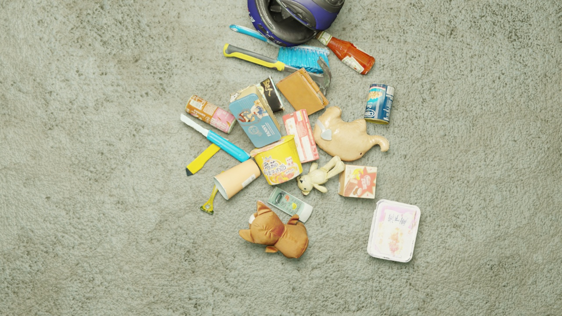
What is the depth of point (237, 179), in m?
1.13
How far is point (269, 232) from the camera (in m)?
1.11
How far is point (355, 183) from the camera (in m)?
1.16
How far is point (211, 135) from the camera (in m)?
1.18
